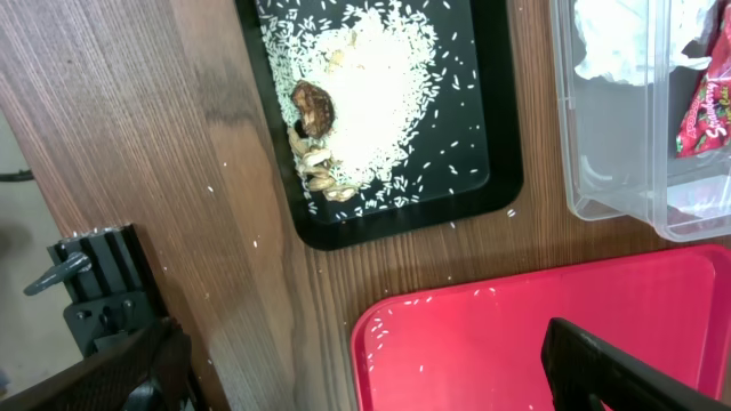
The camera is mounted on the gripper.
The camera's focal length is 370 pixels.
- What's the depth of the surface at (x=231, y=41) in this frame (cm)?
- It's about 29.4 cm away.
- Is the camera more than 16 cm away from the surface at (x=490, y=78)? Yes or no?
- Yes.
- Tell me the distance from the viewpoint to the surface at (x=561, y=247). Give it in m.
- Looks like 0.372 m.
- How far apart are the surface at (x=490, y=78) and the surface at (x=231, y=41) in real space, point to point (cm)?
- That's roughly 21.5 cm.
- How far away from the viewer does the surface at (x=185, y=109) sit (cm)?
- 30.2 cm from the camera.
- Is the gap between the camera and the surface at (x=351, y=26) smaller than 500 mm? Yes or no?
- Yes.
